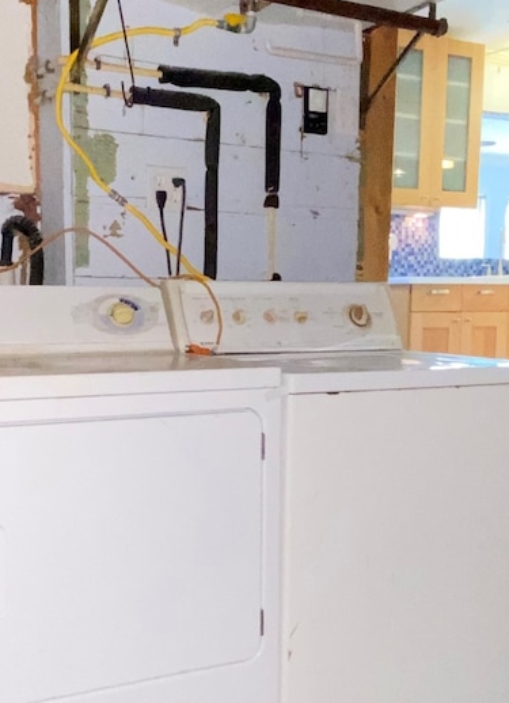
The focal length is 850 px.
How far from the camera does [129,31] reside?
6.96ft

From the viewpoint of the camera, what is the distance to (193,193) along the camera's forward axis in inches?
92.3

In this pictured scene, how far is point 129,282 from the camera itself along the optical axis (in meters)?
2.27

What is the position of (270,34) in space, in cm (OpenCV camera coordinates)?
(4, -87, 243)

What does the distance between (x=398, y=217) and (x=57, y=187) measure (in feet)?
12.8

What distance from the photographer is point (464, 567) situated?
1.73m

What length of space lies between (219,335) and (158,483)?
59 centimetres

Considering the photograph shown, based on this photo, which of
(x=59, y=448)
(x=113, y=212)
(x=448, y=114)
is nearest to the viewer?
(x=59, y=448)

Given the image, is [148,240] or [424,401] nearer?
[424,401]

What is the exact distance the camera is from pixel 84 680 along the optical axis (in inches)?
52.2

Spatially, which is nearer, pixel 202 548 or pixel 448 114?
pixel 202 548

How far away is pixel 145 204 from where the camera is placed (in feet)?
7.46

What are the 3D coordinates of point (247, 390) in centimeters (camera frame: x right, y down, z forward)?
(-1, 7, 148)

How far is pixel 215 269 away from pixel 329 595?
41.2 inches

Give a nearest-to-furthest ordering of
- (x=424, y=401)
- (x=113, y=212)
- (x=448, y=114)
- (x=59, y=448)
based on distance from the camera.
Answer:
(x=59, y=448), (x=424, y=401), (x=113, y=212), (x=448, y=114)

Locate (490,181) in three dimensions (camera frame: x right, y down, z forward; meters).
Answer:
(1.69, -1.21, 6.28)

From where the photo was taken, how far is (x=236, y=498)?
1.47m

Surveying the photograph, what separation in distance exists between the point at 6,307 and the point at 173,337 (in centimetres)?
37

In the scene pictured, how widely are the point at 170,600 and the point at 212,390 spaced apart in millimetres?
365

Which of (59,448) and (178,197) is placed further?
(178,197)

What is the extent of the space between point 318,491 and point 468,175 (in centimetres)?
431

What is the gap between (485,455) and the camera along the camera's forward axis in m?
1.74

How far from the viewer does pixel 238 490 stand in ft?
4.82
